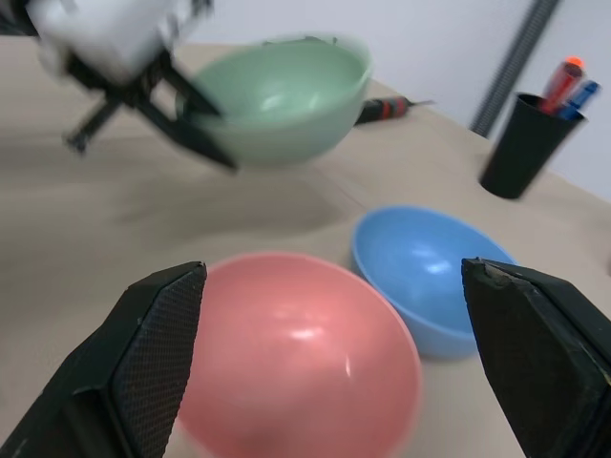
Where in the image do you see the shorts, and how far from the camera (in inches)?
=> I can't spot any shorts.
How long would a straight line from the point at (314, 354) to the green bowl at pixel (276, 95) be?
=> 8.5 inches.
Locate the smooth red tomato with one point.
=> I can't spot any smooth red tomato.
